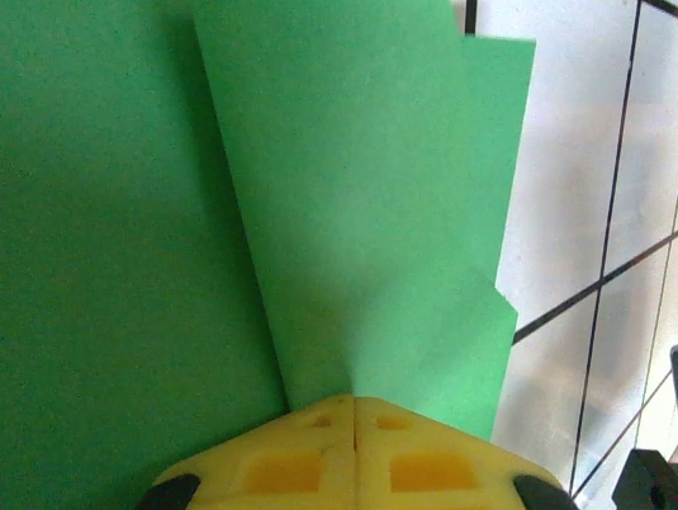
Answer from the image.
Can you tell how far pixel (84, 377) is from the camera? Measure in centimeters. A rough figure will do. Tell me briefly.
The camera is separated from pixel (84, 377) by 6 cm.
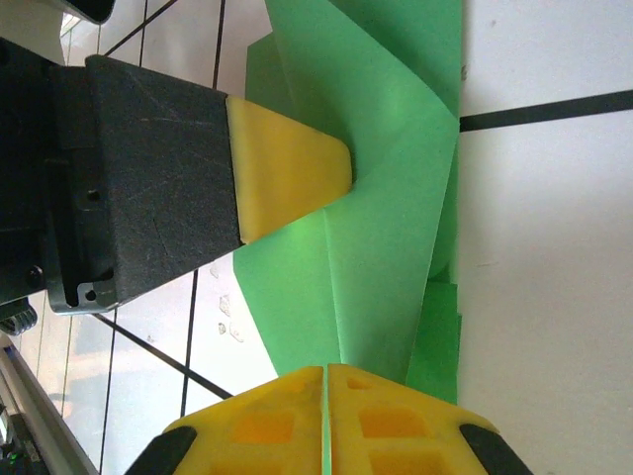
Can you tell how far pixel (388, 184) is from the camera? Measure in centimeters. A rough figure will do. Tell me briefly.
The camera is separated from pixel (388, 184) by 11 cm.
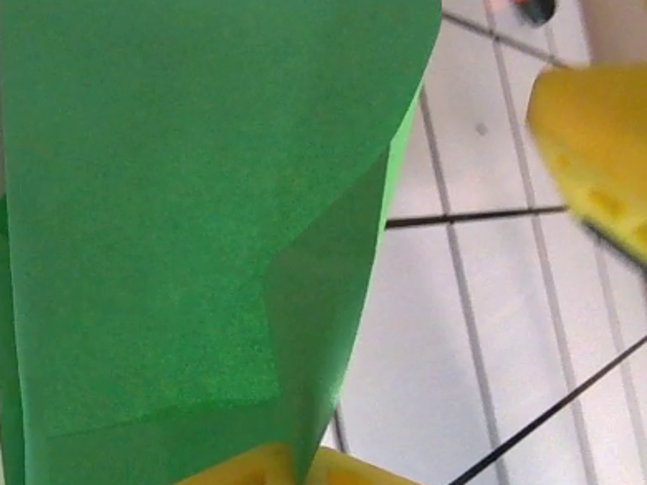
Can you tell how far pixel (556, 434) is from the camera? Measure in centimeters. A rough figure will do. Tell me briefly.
The camera is separated from pixel (556, 434) by 33 cm.
